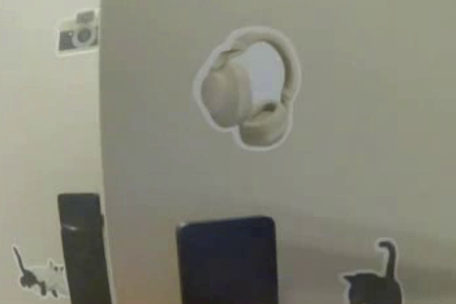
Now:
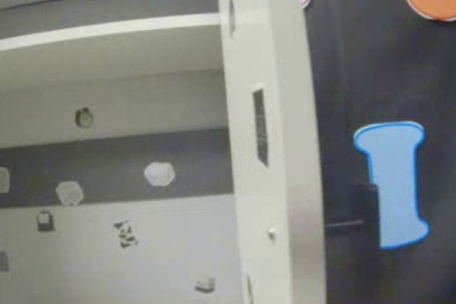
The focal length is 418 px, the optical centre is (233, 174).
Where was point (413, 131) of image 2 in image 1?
out of view
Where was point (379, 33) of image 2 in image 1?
out of view
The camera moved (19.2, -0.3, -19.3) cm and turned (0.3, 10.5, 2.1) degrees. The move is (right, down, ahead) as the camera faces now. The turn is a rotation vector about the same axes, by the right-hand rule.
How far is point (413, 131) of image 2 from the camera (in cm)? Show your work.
In image 1: out of view, so can't triangulate
Depth: about 97.2 cm
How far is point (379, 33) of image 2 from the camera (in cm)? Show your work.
In image 1: out of view, so can't triangulate
Depth: about 99.4 cm
